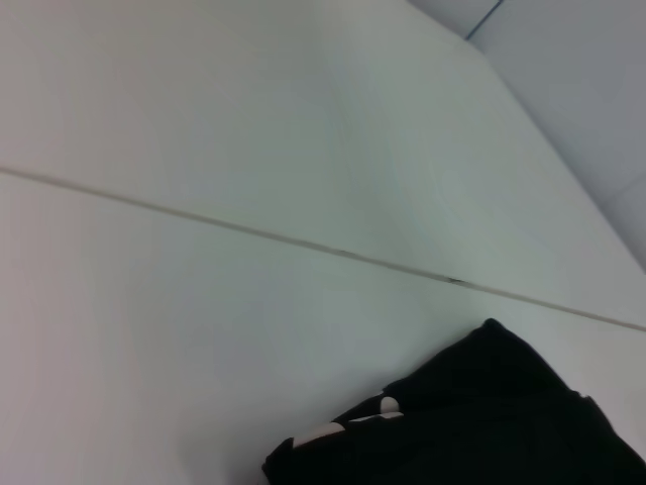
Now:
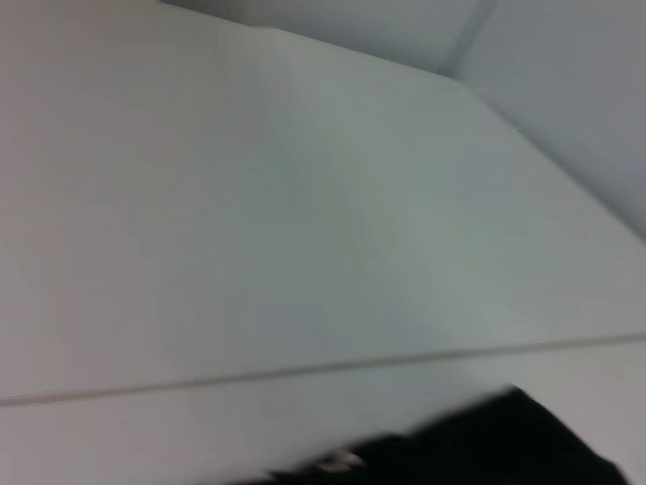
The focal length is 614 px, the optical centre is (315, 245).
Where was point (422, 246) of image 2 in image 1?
[440, 184]
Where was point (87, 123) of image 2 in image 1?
out of view
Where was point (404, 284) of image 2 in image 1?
[419, 210]
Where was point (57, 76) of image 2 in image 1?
out of view
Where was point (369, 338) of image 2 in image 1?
[383, 243]
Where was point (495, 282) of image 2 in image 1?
[498, 236]
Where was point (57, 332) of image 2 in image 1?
[106, 138]
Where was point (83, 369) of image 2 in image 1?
[127, 177]
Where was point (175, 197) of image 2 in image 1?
[225, 63]
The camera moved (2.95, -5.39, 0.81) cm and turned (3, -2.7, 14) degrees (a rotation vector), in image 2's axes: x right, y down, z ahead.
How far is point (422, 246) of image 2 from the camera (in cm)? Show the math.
Same point in image 1: (440, 184)
Lens distortion: small
With the camera's turn undone = (440, 184) rotated by (-3, 2.7, -14) degrees = (455, 184)
Disparity in y = 184 − 246 = -62 px
Pixels from centre = 184 − 245 = -61 px
Depth = (focal length × move down − pixels from centre × move ahead) ÷ disparity = (614 × (-5.39) − (-61) × 0.81) ÷ (-62) = (-3309.46 − (-49.41)) ÷ (-62) = -3260.05 ÷ (-62) = 52.6 cm
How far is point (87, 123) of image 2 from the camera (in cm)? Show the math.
Same point in image 1: out of view, so can't triangulate
Estimated depth ≈ 45.8 cm
